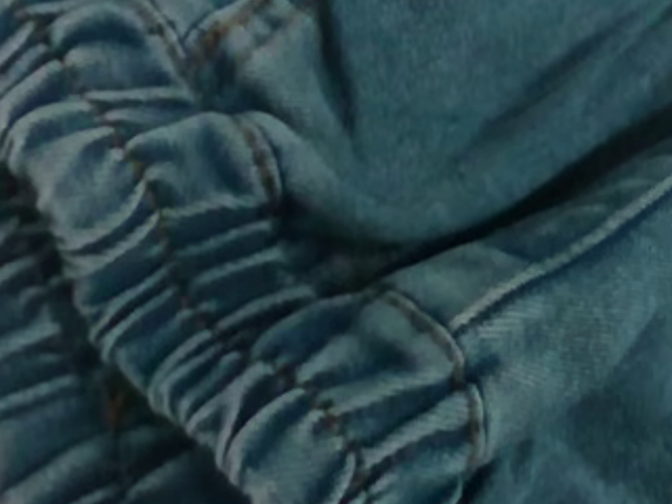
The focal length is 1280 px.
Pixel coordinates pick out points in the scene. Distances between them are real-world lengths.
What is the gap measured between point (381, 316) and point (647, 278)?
5.6 centimetres

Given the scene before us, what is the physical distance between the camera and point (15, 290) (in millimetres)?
190

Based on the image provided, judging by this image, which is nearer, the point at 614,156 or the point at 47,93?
the point at 47,93

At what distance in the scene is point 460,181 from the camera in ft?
0.779

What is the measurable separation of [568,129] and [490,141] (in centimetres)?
1.8

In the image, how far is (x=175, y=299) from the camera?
195mm

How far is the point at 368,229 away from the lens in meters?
0.218

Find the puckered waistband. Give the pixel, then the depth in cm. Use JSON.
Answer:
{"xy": [200, 418], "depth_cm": 18.8}

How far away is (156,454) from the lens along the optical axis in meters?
0.192

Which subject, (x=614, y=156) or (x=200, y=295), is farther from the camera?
(x=614, y=156)

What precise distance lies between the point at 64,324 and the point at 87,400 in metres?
0.012

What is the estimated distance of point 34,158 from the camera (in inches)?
7.26

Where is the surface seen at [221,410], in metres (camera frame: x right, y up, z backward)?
(-0.017, -0.024, -0.188)

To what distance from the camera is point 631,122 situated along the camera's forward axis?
0.876 ft

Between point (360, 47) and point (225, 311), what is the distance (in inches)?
2.66

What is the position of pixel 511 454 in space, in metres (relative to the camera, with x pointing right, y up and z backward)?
(0.030, -0.035, -0.220)

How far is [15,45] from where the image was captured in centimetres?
19.3

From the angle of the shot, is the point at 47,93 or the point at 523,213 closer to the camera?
the point at 47,93
